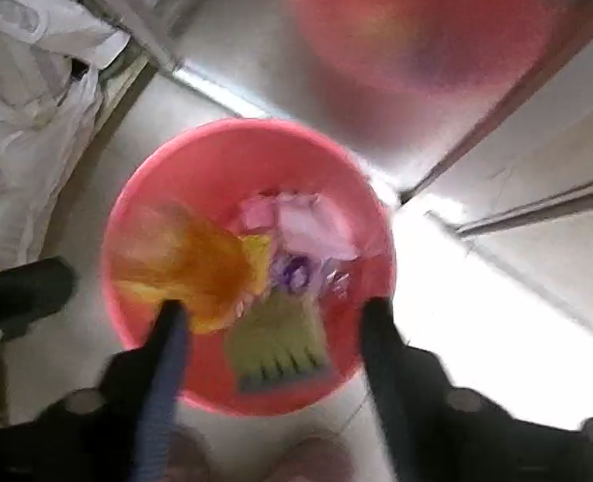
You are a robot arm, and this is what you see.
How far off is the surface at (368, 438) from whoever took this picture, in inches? 19.9 inches
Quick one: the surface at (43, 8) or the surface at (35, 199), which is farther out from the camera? The surface at (35, 199)
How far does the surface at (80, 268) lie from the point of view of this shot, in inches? 19.7 inches
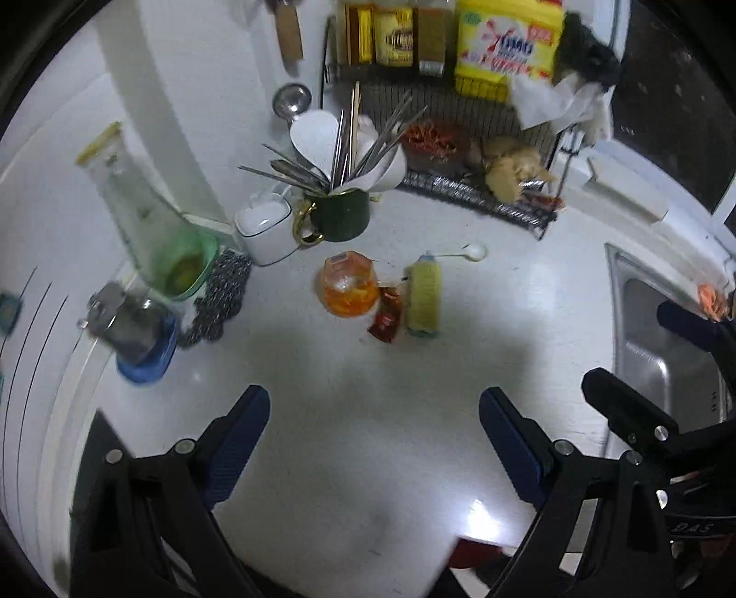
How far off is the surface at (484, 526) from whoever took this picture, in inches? 7.2 inches
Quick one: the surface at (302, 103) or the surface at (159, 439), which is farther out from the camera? The surface at (302, 103)
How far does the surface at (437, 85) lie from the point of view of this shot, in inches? 9.9 inches
